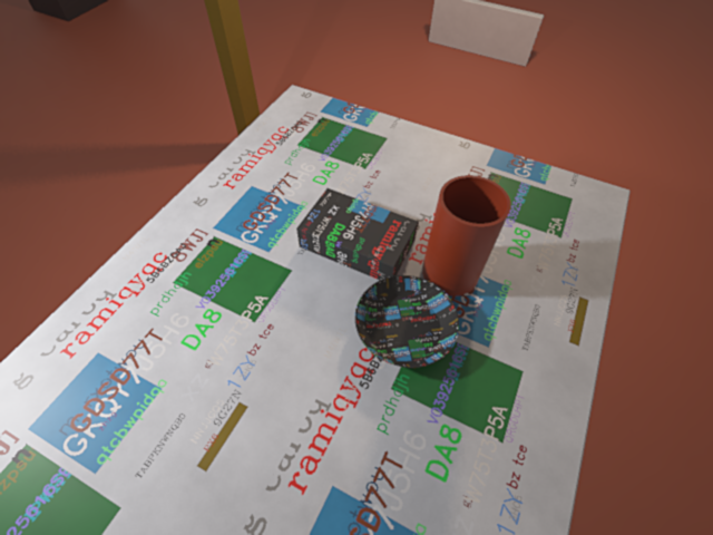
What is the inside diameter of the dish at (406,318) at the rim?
Around 11.7 cm.

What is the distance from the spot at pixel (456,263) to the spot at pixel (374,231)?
Around 11.5 cm.

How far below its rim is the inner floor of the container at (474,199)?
Around 13.0 cm.

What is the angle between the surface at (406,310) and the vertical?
Around 90°.

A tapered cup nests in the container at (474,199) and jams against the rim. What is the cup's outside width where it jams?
Around 6.7 cm.

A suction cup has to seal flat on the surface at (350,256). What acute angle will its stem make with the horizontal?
Around 1°.

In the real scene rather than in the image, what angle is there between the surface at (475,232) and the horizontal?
Around 89°.

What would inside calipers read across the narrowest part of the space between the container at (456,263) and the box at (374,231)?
Around 2.3 cm.

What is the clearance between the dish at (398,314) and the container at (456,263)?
Around 0.7 cm.

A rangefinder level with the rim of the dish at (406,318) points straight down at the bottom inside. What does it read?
Around 2.0 cm.

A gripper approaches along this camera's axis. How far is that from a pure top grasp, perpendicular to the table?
Around 35°.

